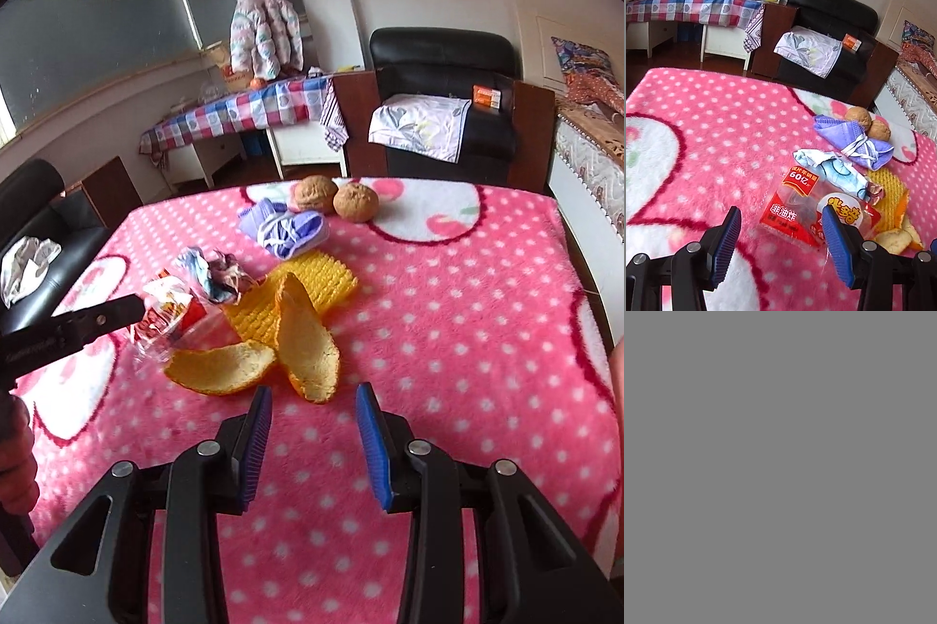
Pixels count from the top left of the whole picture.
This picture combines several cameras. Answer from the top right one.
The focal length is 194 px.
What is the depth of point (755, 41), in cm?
104.1
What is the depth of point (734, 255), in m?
0.12
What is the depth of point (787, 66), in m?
1.15
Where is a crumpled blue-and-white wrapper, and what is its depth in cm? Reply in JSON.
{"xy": [835, 171], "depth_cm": 15.9}
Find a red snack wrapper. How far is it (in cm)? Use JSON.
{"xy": [794, 218], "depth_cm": 13.1}
